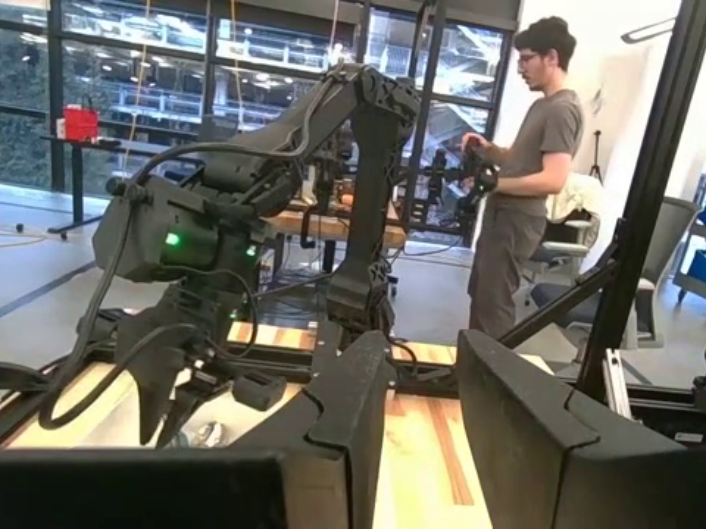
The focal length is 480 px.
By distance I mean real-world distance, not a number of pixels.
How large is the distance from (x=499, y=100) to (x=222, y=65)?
2520mm

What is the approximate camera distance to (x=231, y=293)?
1.375 feet

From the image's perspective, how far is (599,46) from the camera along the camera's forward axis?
4148mm

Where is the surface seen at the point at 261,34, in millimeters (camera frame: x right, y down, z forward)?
(-785, -1981, 4162)

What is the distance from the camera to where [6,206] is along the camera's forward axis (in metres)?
4.493

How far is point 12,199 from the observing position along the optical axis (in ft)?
14.947

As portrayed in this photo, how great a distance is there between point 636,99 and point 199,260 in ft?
16.156

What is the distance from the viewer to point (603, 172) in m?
4.368

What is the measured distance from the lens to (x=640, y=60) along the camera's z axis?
411.8 cm

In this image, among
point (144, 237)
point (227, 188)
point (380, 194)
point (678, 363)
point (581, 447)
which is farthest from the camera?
point (678, 363)

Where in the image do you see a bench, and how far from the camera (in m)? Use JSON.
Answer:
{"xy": [422, 447], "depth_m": 0.577}

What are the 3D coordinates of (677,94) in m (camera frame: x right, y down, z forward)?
(0.415, -0.218, 0.581)

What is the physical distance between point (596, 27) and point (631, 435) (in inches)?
199.63

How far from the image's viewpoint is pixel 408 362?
2.459ft

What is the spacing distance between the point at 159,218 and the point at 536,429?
34.0 centimetres

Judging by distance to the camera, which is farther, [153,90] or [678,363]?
[153,90]

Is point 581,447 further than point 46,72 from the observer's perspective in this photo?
No

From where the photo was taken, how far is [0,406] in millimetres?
539
